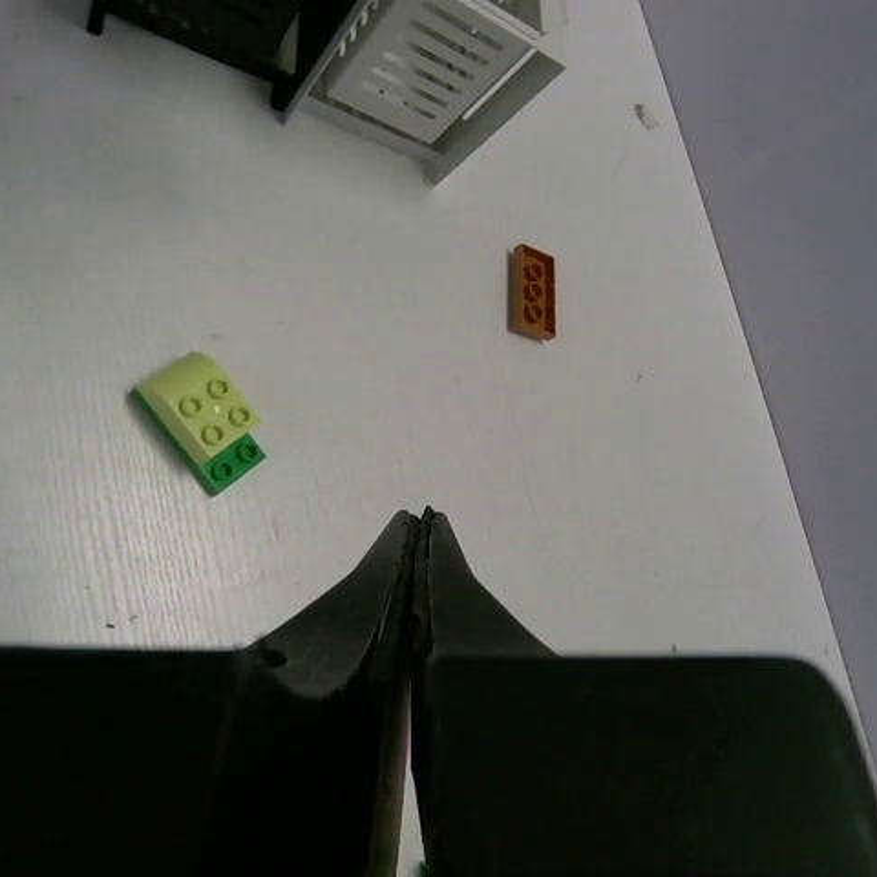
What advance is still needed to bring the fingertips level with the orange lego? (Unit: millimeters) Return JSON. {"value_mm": 340}
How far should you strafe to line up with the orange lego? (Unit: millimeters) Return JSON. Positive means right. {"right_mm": 63}
